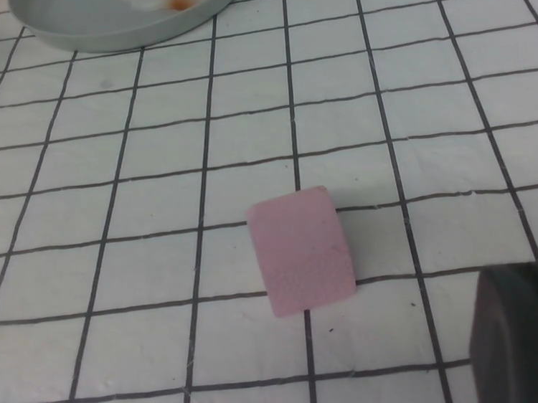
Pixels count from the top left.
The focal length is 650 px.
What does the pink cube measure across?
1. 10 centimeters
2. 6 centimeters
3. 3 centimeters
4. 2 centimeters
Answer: 3
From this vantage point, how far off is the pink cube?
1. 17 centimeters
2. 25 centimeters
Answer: 2
